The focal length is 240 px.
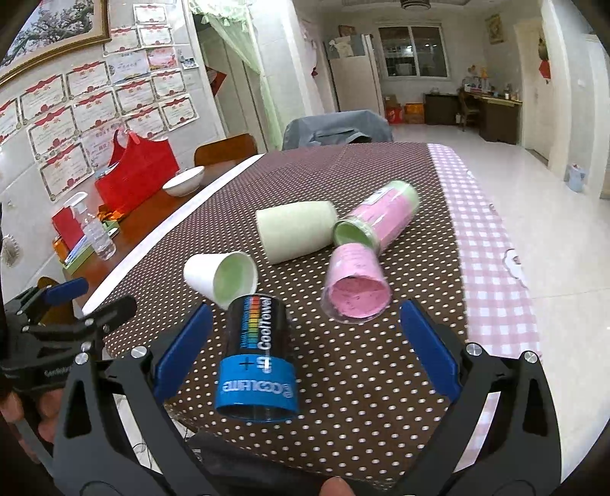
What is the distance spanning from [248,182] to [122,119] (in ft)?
3.119

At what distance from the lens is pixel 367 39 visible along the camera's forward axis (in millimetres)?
2566

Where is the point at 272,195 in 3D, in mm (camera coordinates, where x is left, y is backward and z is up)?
(77, -543, 94)

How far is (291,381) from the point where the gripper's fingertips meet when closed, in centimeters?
8.3

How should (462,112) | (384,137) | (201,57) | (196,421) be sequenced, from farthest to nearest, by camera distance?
(462,112), (201,57), (384,137), (196,421)

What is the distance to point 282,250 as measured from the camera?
306mm

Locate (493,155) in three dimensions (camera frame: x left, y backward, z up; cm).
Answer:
(-244.2, -219.8, 105.3)

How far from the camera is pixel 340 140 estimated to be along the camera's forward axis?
971mm

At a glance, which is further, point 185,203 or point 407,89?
point 407,89

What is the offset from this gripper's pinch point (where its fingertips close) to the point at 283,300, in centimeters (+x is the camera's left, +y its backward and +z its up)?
(2.9, -15.5, -4.3)

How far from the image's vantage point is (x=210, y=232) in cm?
46.9

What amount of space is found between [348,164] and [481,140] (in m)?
3.600

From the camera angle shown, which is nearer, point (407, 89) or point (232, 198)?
point (232, 198)

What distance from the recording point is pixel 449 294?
22.2cm

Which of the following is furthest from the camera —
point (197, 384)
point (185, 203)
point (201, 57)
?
point (201, 57)

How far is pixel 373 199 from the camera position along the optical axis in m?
0.298

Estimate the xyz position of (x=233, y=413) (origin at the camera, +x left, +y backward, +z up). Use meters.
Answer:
(0.061, -0.150, -0.150)

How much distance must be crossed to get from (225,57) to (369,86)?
228.4cm

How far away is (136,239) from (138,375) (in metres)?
0.658

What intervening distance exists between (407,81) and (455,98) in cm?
106.7

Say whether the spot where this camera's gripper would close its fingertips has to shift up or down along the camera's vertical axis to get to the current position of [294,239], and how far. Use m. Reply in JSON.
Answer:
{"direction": "up", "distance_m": 0.032}

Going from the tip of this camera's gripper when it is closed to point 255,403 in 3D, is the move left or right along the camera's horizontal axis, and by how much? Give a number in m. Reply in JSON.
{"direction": "left", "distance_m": 0.035}

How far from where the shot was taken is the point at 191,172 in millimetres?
809

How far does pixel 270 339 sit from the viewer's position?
175 millimetres

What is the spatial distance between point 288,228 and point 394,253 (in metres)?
0.148

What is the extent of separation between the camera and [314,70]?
7.623ft

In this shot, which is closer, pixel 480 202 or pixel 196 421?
pixel 196 421
